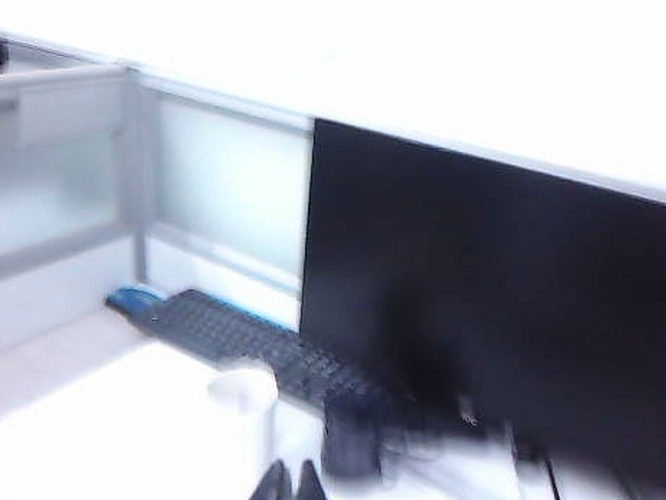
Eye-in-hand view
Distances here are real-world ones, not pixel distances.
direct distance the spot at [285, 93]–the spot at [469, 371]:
45.9 centimetres
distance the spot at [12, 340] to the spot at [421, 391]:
68.3 centimetres
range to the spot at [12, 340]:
108.9 centimetres
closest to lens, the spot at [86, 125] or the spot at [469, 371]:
the spot at [469, 371]
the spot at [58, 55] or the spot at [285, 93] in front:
the spot at [285, 93]
